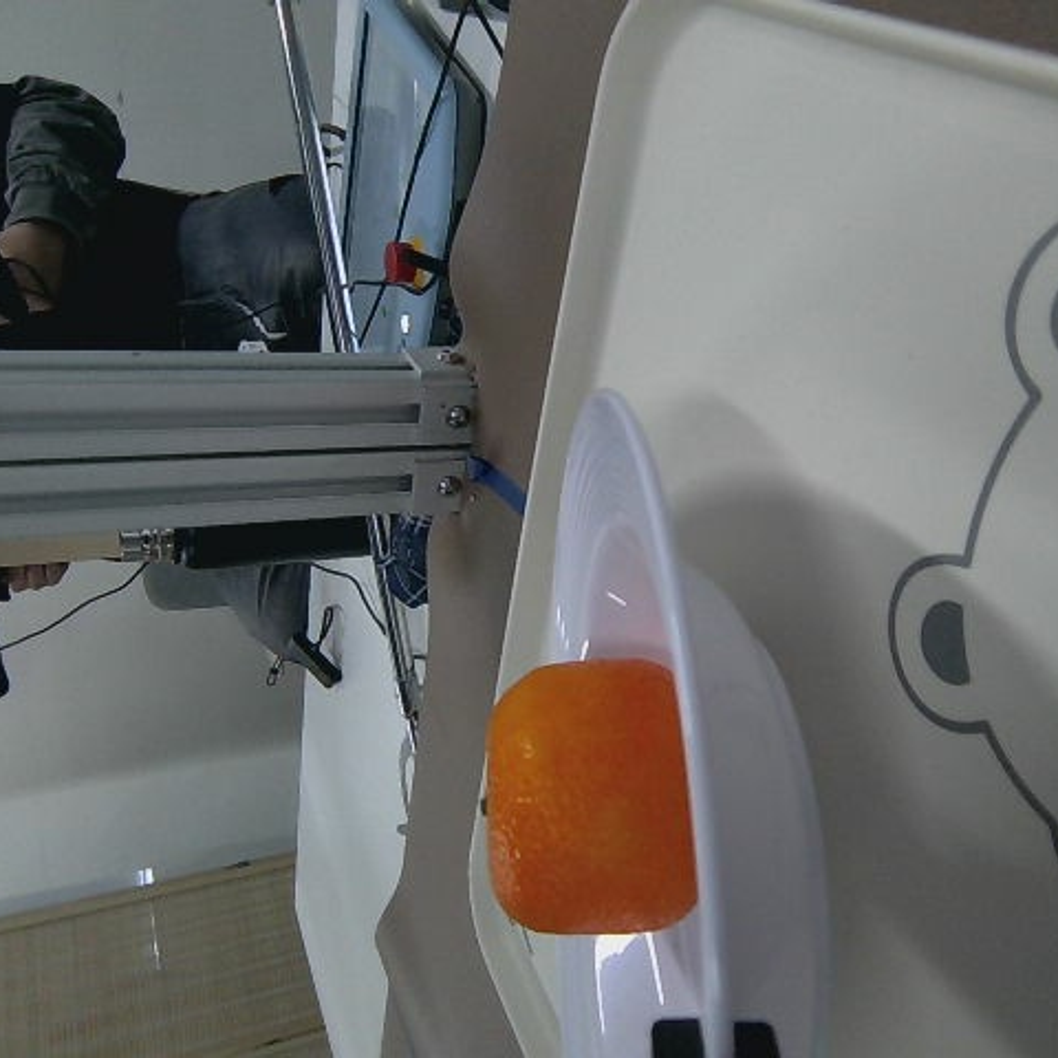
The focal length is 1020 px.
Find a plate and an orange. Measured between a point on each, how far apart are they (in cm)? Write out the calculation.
Plate: pixel (748, 752), depth: about 16.8 cm
Orange: pixel (587, 796), depth: about 20.2 cm
Difference in the image plane: about 3.2 cm
Depth difference = 20.2 - 16.8 = 3.4 cm
Distance = sqrt(difference in the image plane^2 + depth difference^2) = sqrt(3.2^2 + 3.4^2) = 4.7 cm
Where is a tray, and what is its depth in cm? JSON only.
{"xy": [913, 289], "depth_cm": 20.7}
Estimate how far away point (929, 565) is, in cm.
20.9
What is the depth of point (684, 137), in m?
0.277
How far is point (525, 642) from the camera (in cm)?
38.5
